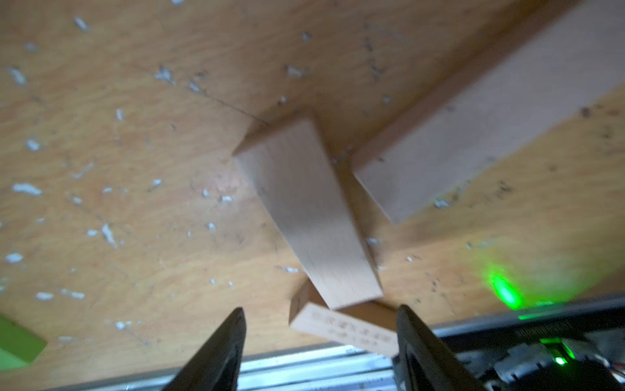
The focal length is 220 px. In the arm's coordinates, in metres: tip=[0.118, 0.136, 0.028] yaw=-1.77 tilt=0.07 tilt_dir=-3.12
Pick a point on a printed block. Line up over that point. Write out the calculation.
Printed block: pixel (341, 330)
Spot straight below the gripper: (315, 290)
Offset right in the picture ≈ 0.015 m
Offset up in the picture ≈ -0.037 m
Picture right, in the arm's axes = (cos(yaw), sin(yaw)) = (cos(-1.77), sin(-1.77)) = (-0.198, -0.980)
Picture up, in the arm's axes = (-sin(yaw), cos(yaw)) = (0.980, -0.198)
Move = offset right × picture right + offset up × picture up = 0.015 × (-0.198, -0.980) + (-0.037) × (0.980, -0.198) = (-0.039, -0.007) m
Goal = tip + move = (0.118, 0.136) + (-0.039, -0.007) = (0.079, 0.129) m
Distance to move = √((-0.039)² + (-0.007)²) = 0.040 m
Lined up before the move (within 0.02 m)? 0.040 ≥ 0.02, so no
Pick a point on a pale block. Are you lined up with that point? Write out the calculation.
Pale block: pixel (308, 209)
Spot straight below the gripper: (315, 290)
Offset right in the picture ≈ -0.003 m
Offset up in the picture ≈ 0.044 m
Picture right, in the arm's axes = (cos(yaw), sin(yaw)) = (cos(-1.77), sin(-1.77)) = (-0.198, -0.980)
Picture up, in the arm's axes = (-sin(yaw), cos(yaw)) = (0.980, -0.198)
Move = offset right × picture right + offset up × picture up = -0.003 × (-0.198, -0.980) + 0.044 × (0.980, -0.198) = (0.044, -0.006) m
Goal = tip + move = (0.118, 0.136) + (0.044, -0.006) = (0.162, 0.130) m
Distance to move = √(0.044² + (-0.006)²) = 0.044 m
Lined up (within 0.02 m)? 0.044 ≥ 0.02, so no
